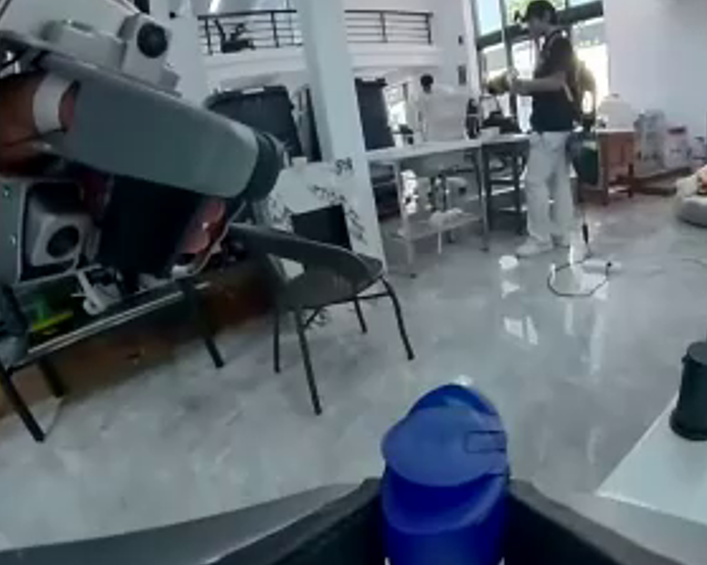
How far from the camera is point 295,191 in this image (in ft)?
6.053

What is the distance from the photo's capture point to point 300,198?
1865 mm

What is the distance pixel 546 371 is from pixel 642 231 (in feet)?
6.801

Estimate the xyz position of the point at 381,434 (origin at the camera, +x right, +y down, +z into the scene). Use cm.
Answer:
(8.0, 50.3, 122.0)

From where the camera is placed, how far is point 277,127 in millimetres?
2461

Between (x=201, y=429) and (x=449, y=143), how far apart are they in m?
2.172

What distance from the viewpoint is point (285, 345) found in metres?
1.954

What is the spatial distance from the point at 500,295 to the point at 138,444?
1.848 meters

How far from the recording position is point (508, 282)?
2.103 metres

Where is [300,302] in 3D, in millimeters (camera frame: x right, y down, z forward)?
(-188, 71, 1372)

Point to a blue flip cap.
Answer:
(444,520)

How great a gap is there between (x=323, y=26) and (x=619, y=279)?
228.6 centimetres

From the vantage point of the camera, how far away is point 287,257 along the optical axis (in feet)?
3.975

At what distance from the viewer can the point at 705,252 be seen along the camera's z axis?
1.874m

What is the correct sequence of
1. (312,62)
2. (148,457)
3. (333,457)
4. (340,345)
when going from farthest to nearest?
(312,62) > (340,345) > (148,457) > (333,457)

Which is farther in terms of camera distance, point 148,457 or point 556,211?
point 556,211

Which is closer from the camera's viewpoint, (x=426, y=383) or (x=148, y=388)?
(x=426, y=383)

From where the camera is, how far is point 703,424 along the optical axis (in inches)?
8.95
